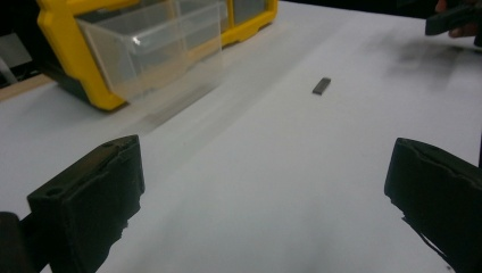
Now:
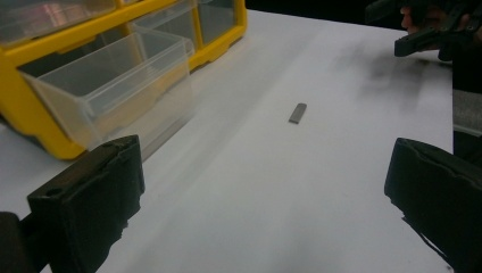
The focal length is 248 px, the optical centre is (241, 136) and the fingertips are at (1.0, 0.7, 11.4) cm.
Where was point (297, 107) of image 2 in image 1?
[322, 81]
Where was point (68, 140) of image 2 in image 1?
[108, 91]
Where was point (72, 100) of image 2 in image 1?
[118, 39]
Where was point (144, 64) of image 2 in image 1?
[183, 17]
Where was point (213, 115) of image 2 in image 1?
[239, 85]
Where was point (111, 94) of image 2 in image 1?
[152, 37]
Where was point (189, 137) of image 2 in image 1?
[215, 101]
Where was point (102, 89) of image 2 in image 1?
[145, 31]
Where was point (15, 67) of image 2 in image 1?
[72, 15]
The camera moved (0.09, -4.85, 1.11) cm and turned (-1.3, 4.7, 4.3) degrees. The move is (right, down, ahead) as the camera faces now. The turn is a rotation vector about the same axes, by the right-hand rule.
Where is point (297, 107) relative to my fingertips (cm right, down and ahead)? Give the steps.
In image 1: (322, 81)
Lens distortion: small
Without the rotation = (322, 81) rotated by (1.3, -4.7, -4.3) degrees = (296, 71)
Parallax in y = 71 - 107 = -36 px
Pixels from centre = 71 - 136 = -65 px
Depth = (focal length * move down - pixels from centre * move ahead) / parallax = (248 * (-4.85) - (-65) * 1.11) / (-36) = (-1202.8 - (-72.15)) / (-36) = -1130.65 / (-36) = 31.4 cm
Right of the camera = (x - centre x) * depth / focal length = (297 - 241) * 31.4 / 248 = 7.1 cm
Down from the camera = (y - centre y) * depth / focal length = (107 - 136) * 31.4 / 248 = -3.7 cm
From the fingertips = (right, down, depth) - fingertips = (7.1, -3.7, 31.4) - (1.0, 0.7, 11.4) = (6.1, -4.4, 20.0) cm
Between the fingers? no
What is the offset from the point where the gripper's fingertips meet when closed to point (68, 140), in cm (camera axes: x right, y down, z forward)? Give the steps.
In image 1: (108, 91)
Lens distortion: small
Without the rotation = (108, 91) rotated by (1.3, -4.7, -4.3) degrees = (76, 94)
Parallax in y = 94 - 140 = -46 px
Pixels from centre = 94 - 136 = -42 px
Depth = (focal length * move down - pixels from centre * move ahead) / parallax = (248 * (-4.85) - (-42) * 1.11) / (-46) = (-1202.8 - (-46.62)) / (-46) = -1156.18 / (-46) = 25.1 cm
Right of the camera ≈ -17.7 cm
Down from the camera ≈ 0.4 cm
From the fingertips = (right, down, depth) - fingertips = (-17.7, 0.4, 25.1) - (1.0, 0.7, 11.4) = (-18.7, -0.3, 13.7) cm
Between the fingers? no
